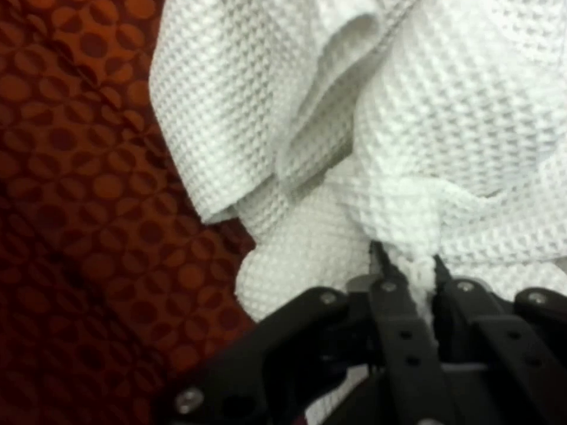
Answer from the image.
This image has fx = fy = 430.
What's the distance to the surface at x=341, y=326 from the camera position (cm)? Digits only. 11.8
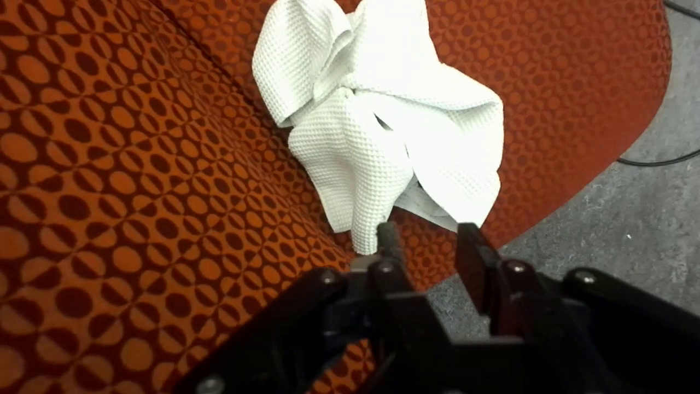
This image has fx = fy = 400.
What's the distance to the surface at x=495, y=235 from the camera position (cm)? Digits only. 46.1
